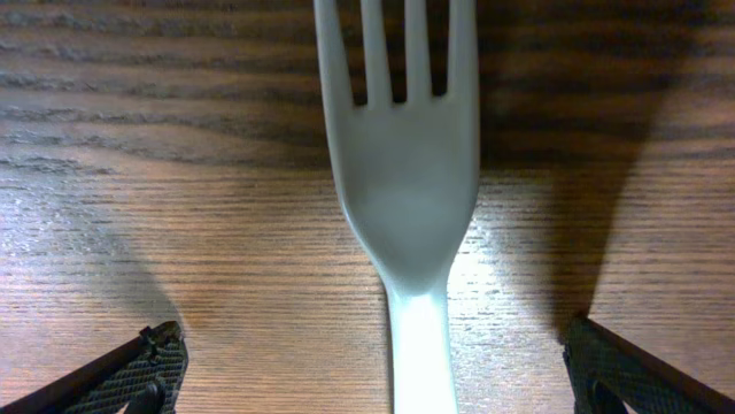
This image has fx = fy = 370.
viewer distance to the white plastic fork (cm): 6.5
